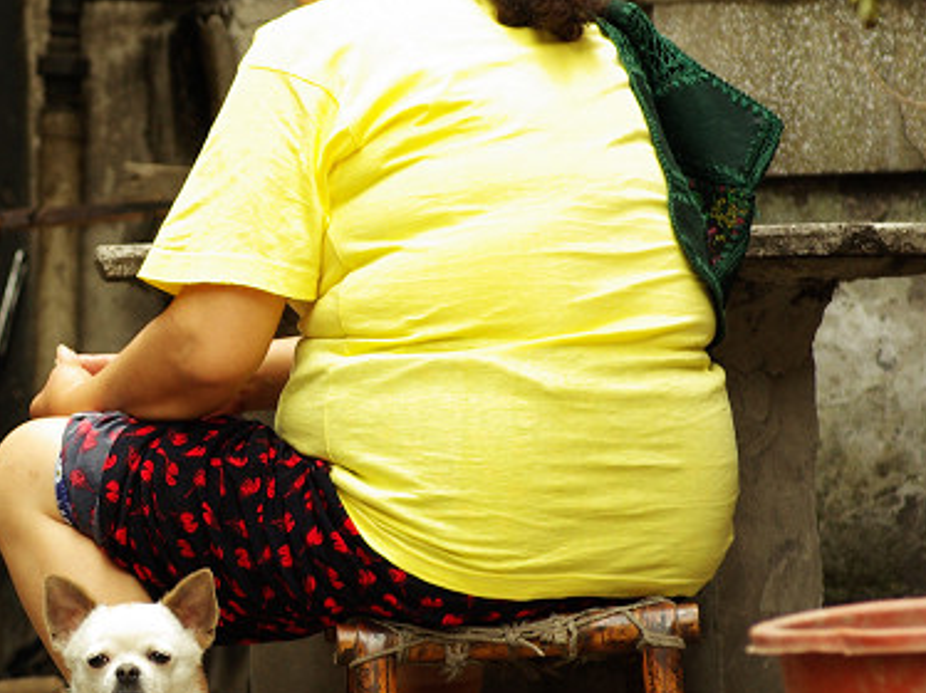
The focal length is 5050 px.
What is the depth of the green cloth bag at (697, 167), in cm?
577.7
